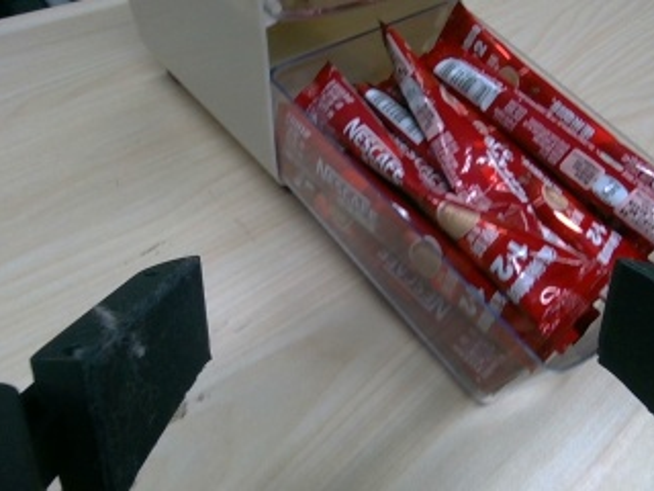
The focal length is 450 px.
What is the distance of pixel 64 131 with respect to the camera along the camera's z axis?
11.01 inches

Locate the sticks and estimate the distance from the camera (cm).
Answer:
(503,185), 16.7 cm

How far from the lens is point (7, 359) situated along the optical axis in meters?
0.20

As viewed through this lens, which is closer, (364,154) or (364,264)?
(364,154)

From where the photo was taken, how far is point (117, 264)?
0.23m

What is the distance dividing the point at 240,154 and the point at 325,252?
3.46 inches

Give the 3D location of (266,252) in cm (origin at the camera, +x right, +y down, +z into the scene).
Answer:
(-3.0, 0.4, 23.2)

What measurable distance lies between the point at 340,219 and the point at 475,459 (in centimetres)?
11.6

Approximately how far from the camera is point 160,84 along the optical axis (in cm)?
31.0

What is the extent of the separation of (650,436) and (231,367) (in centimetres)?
18.5

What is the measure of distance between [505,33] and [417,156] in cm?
25.8

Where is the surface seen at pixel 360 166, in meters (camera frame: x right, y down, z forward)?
(0.014, -0.031, 0.177)

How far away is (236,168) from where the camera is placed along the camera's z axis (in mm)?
266

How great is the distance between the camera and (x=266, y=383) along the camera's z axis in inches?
7.60

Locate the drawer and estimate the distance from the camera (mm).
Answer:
(411,277), 185 mm

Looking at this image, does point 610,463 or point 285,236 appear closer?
point 610,463

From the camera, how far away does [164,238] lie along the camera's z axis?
236 millimetres

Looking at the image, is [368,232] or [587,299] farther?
[368,232]

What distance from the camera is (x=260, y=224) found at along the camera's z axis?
0.798 feet
